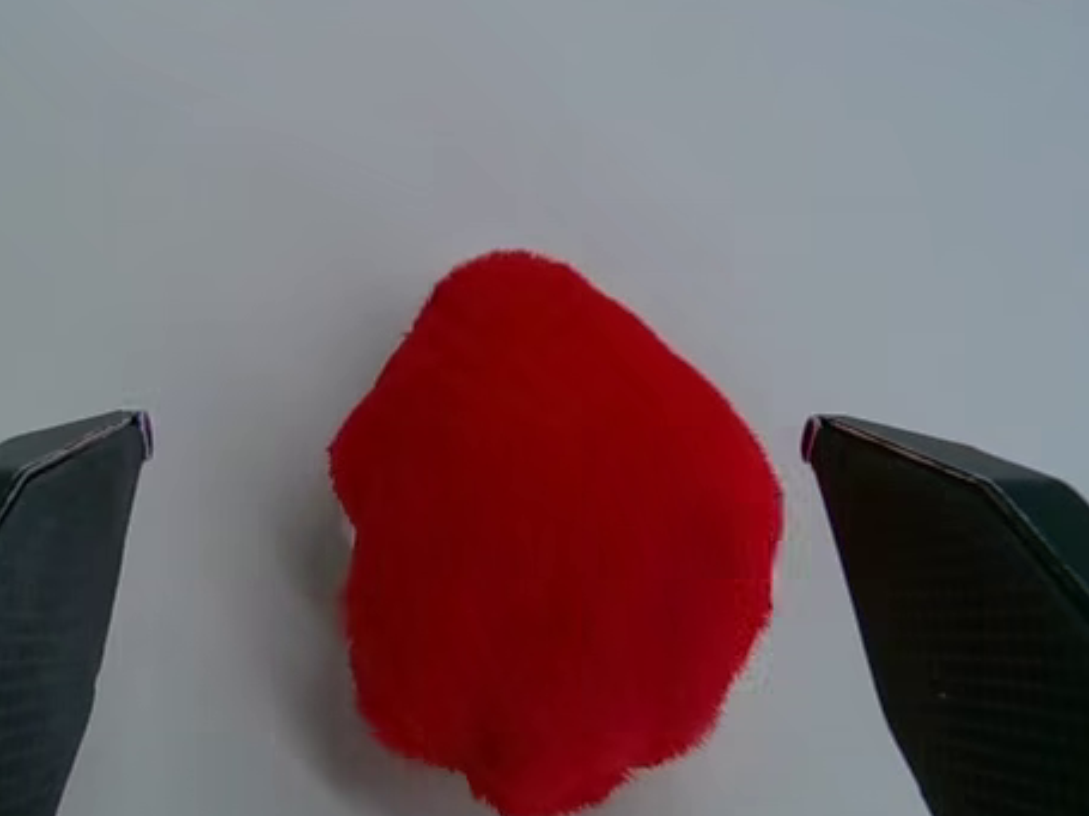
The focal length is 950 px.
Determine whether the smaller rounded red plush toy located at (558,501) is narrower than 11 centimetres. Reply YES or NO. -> YES
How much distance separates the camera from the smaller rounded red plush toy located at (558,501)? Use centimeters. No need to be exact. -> Depth: 12 centimetres.
